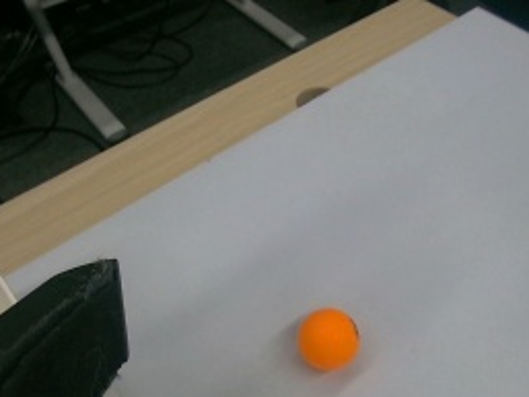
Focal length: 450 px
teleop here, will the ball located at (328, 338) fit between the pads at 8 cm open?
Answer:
Yes.
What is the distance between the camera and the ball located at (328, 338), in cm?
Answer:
28.4
